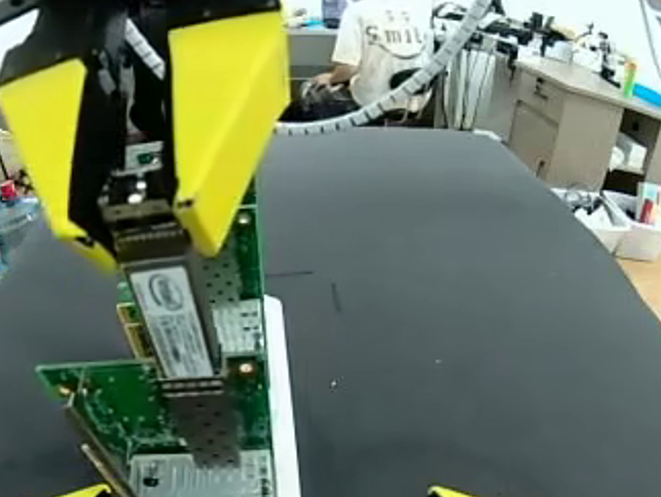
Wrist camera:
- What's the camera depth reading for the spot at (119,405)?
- It's about 4 inches away.
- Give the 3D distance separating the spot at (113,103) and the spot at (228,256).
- roughly 4 inches
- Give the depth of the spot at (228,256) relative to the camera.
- It's roughly 7 inches from the lens.
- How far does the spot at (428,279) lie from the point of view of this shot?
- Roughly 15 inches from the viewpoint.
